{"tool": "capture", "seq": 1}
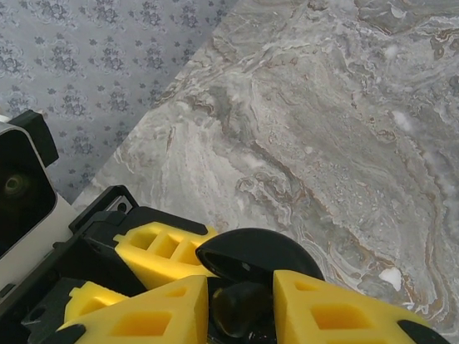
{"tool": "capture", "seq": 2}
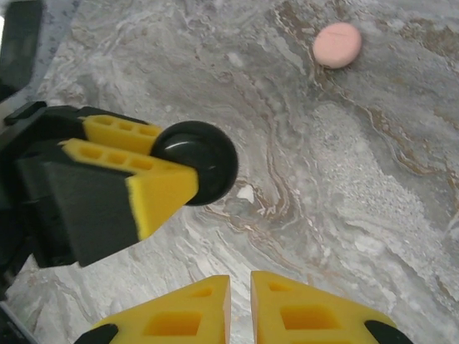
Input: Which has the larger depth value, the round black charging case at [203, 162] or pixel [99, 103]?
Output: Pixel [99, 103], it's more distant.
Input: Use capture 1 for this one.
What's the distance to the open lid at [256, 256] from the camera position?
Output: About 4.0 inches from the camera.
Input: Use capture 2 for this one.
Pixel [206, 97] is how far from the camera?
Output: The depth is 16.6 inches.
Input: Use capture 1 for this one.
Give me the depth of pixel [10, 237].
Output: I'd say 5.3 inches.
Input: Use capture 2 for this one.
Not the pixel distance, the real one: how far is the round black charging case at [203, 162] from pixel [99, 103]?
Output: Looks like 17.2 inches.
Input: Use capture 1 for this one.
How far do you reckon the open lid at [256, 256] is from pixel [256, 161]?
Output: I get 14.1 inches.
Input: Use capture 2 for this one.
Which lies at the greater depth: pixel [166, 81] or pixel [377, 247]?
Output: I'd go with pixel [166, 81].
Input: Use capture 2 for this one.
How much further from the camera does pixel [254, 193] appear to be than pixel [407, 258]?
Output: Estimated 3.4 inches.
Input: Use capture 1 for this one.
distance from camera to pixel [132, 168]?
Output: Somewhere near 23.4 inches.
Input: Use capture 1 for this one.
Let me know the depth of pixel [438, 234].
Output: 12.0 inches, roughly.
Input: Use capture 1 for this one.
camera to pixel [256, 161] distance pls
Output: About 17.9 inches.
